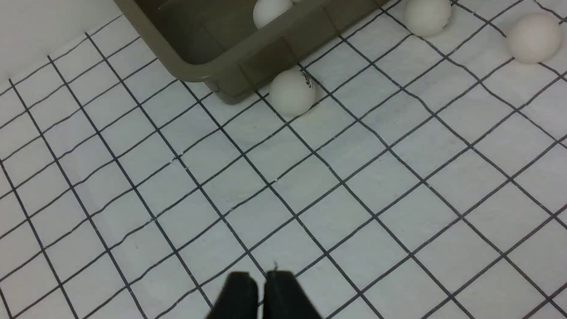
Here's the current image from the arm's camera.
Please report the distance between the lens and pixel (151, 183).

I'd say 48 cm.

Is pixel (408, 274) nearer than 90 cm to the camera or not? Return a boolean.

true

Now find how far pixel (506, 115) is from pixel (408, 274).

It's about 15 cm.

